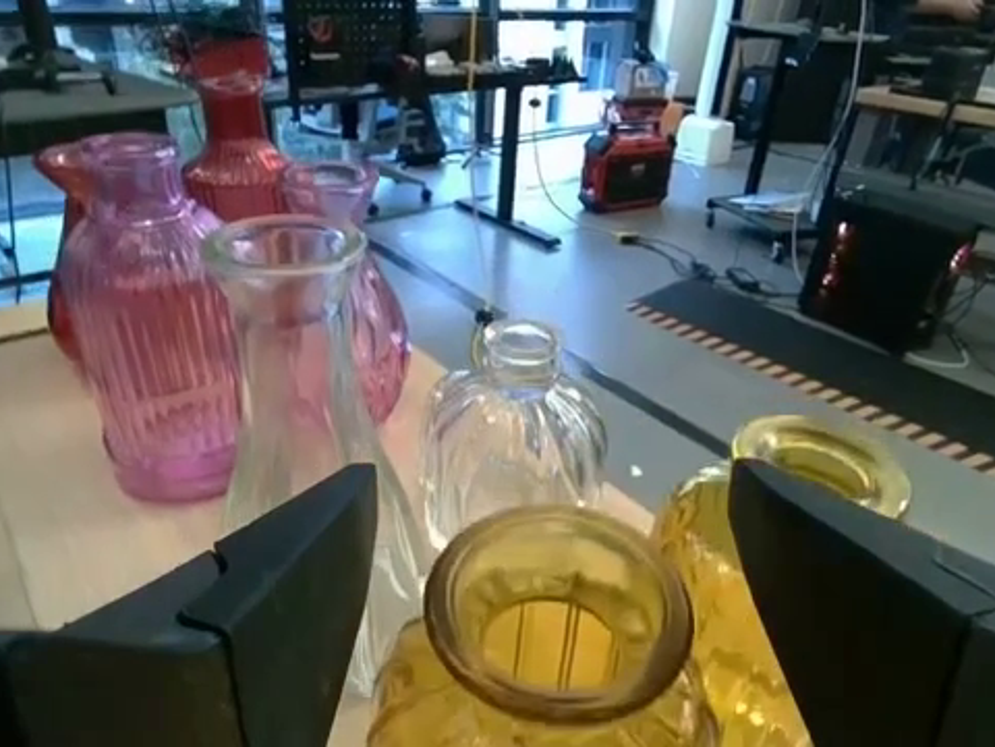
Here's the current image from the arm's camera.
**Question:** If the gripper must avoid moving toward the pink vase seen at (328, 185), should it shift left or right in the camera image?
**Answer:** Right

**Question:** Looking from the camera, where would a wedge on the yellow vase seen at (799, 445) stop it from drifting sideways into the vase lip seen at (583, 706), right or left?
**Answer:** Left

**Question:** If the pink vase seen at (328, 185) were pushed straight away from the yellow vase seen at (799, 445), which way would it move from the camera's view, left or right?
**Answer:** Left

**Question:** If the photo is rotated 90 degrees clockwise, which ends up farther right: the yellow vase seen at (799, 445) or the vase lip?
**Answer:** The yellow vase

